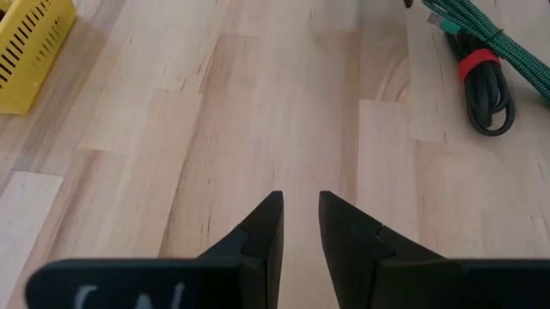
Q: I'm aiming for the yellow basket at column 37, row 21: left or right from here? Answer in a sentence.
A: To center on the yellow basket at column 37, row 21, the arm must translate left.
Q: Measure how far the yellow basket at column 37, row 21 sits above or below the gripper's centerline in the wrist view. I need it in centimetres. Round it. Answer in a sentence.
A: In the gripper's frame, the yellow basket at column 37, row 21 sits relative to its pointing line, up or down, at 8 centimeters up.
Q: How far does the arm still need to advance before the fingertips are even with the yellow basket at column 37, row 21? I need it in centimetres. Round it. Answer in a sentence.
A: Along the tool axis, the yellow basket at column 37, row 21 sits beyond the tool tip by 16 centimeters.
